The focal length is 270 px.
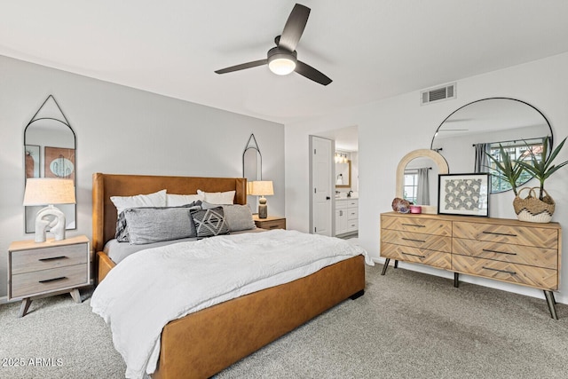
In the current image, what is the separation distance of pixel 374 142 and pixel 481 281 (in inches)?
89.1

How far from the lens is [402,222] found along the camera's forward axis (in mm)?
3330

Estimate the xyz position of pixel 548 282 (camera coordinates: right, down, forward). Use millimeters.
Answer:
(2355, 828, 2387)

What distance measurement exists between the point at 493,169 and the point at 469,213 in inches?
22.0

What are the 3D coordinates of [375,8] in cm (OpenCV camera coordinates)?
(68, -134, 198)

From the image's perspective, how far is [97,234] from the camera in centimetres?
303

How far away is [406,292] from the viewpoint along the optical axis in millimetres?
2951

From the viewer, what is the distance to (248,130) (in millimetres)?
4770

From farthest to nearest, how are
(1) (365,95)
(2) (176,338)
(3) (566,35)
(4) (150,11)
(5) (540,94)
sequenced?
(1) (365,95), (5) (540,94), (3) (566,35), (4) (150,11), (2) (176,338)

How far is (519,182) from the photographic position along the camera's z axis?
2.94 metres

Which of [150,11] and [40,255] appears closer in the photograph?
[150,11]

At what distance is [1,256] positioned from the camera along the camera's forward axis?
2.70 m

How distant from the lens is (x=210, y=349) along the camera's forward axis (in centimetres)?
159

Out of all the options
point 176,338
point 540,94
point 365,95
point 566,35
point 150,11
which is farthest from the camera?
point 365,95

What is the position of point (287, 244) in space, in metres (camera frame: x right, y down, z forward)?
(0.03, 0.52, 2.53)

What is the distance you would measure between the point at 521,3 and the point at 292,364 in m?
3.01

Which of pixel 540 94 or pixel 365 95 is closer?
pixel 540 94

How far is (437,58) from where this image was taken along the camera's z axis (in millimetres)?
2756

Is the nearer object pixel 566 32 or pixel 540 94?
pixel 566 32

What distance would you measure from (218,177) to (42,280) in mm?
2438

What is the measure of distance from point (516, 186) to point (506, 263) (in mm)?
862

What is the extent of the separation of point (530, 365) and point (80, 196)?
433 centimetres

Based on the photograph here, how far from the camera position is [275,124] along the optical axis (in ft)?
17.3
